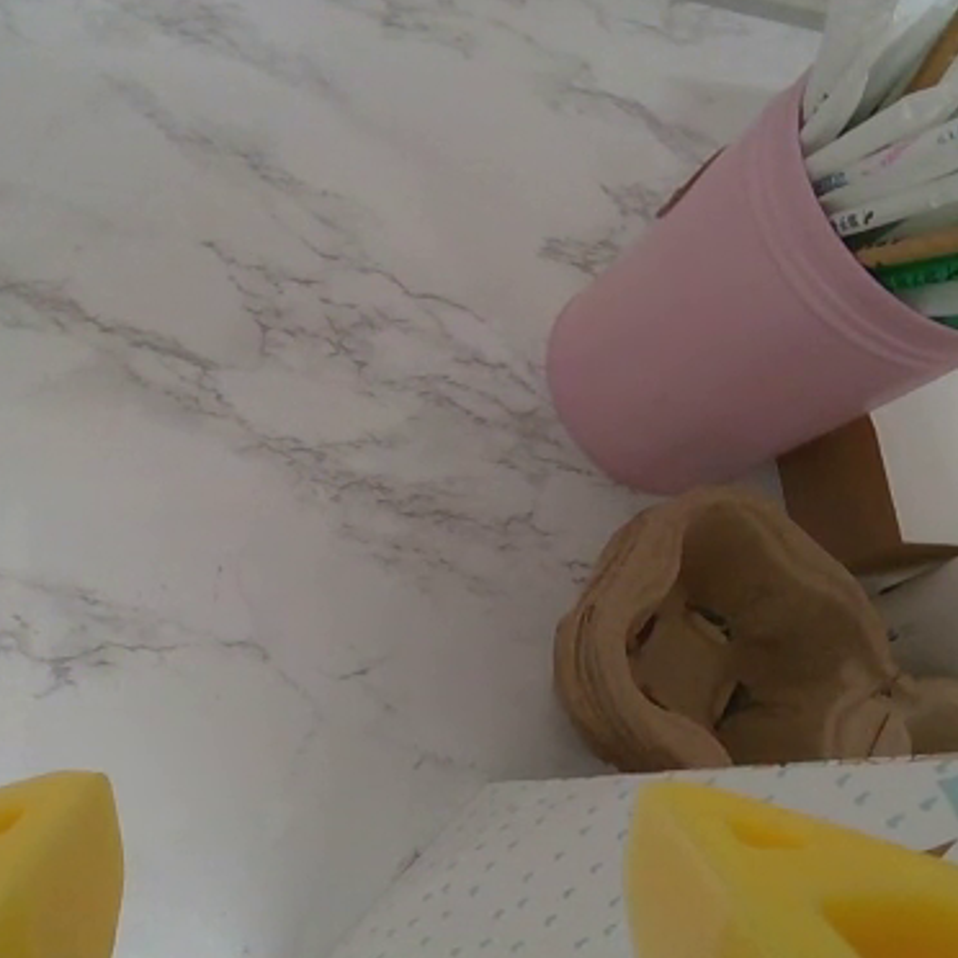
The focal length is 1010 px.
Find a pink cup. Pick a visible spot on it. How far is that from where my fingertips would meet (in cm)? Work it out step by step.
Where the fingertips would meet: pixel (377, 832), depth ~ 9.5 cm
Pink cup: pixel (735, 338), depth ~ 33.9 cm
Forward = object depth - fingertip depth = 33.9 - 9.5 = 24.4 cm
Right of the fingertips ~ 12.4 cm
Down from the fingertips ~ -9.1 cm
Straight-line distance = sqrt(forward**2 + right**2 + down**2) = sqrt(24.4**2 + 12.4**2 + (-9.1)**2) = 28.8 cm
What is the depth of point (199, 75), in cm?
42.4
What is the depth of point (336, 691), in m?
0.366
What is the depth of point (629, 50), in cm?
51.2
